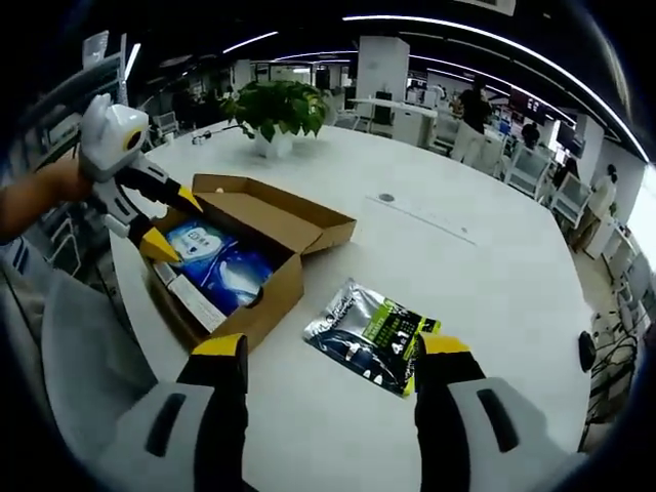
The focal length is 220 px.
How far away from the viewer does the brown cardboard shoe box at [258, 308] sit? Answer in centimetres.
Depth: 21.9 cm.
depth of pixel [496, 181]
Answer in centimetres.
Approximately 71.2 cm.
Tell which is farther away: pixel [276, 217] or the potted plant at [276, 111].
The farther one is the potted plant at [276, 111].
